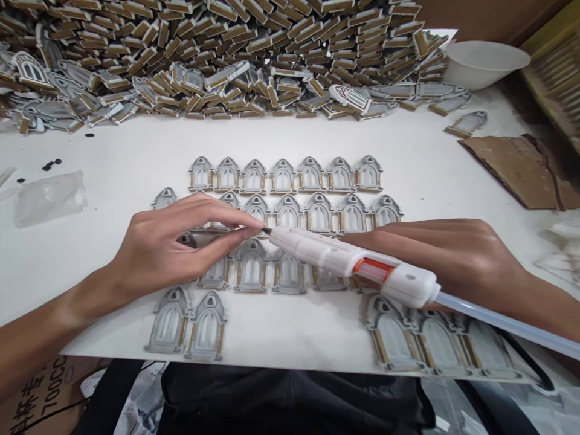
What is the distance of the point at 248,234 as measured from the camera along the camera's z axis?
17.2 centimetres

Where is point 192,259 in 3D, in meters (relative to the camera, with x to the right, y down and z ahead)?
(-0.081, 0.046, 0.145)

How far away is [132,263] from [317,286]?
0.174m

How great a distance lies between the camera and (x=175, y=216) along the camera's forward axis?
123 mm

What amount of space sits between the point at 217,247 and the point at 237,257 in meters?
0.058

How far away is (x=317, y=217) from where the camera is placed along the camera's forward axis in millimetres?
247

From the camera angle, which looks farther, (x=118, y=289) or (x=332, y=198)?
(x=332, y=198)

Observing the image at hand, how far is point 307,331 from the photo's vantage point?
0.643ft

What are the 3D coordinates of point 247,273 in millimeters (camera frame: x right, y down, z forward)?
(-49, 84, 209)

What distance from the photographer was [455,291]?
0.144 m

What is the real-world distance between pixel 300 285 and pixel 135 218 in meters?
0.176

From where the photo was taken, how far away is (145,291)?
14.1 centimetres

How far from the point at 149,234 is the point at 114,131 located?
0.339 metres

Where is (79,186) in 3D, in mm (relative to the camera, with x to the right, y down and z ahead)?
(-304, -60, 225)

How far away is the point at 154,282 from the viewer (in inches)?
5.33

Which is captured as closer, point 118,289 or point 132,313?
point 118,289

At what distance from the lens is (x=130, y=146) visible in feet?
0.876

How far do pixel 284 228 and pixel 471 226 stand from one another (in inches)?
5.21

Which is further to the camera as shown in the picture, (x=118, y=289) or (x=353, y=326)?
(x=353, y=326)

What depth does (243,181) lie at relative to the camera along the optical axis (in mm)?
256

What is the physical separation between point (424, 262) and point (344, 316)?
11.9 centimetres
